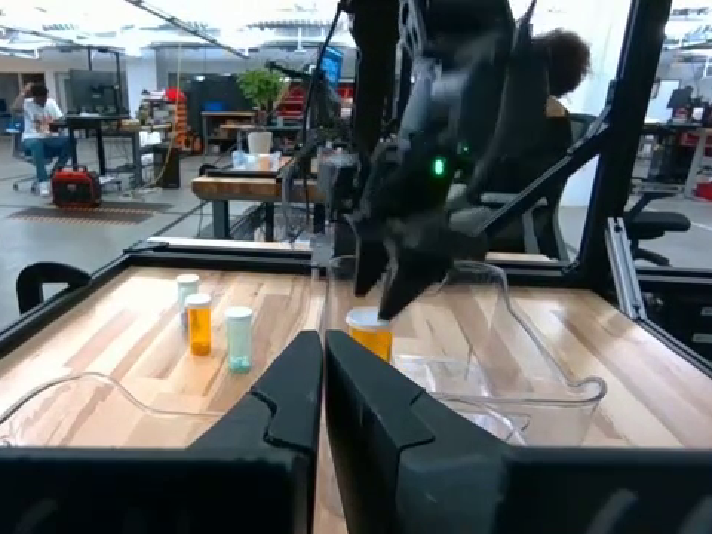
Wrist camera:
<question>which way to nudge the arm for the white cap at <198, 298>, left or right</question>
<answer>Left.</answer>
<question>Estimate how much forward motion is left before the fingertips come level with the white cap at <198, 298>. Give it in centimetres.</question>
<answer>36.8 centimeters.</answer>
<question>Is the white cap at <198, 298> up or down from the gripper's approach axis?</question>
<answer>Down.</answer>
